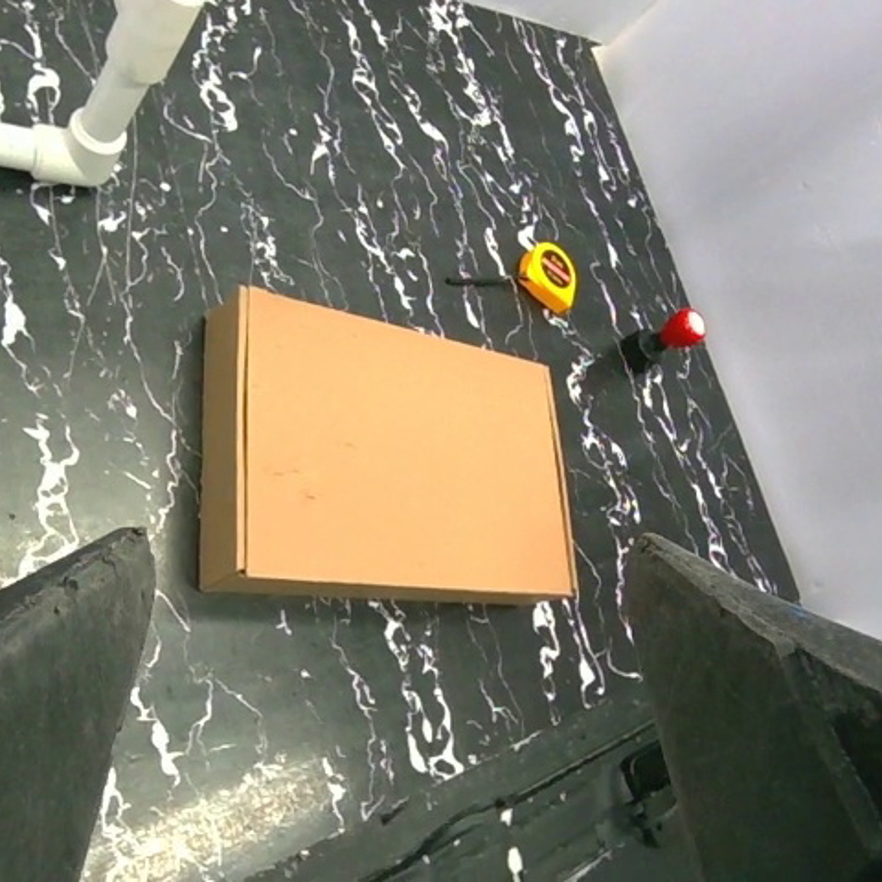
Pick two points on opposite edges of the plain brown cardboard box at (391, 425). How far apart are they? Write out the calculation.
Real size ~ 18.4 cm
Endpoints: (384, 598), (395, 328)
Size in the image = sqrt((395 - 384)**2 + (598 - 328)**2) = 270 px
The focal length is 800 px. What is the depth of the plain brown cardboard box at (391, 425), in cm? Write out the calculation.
Distance from the camera = focal length * real size / size in the image = 800 * 18.4 / 270 = 54.5 cm
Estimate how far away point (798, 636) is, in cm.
9.2
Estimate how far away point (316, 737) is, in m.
0.495
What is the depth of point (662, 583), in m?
0.127
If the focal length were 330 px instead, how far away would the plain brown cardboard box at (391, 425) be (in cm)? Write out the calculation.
Distance from the camera = focal length * real size / size in the image = 330 * 18.4 / 270 = 22.5 cm
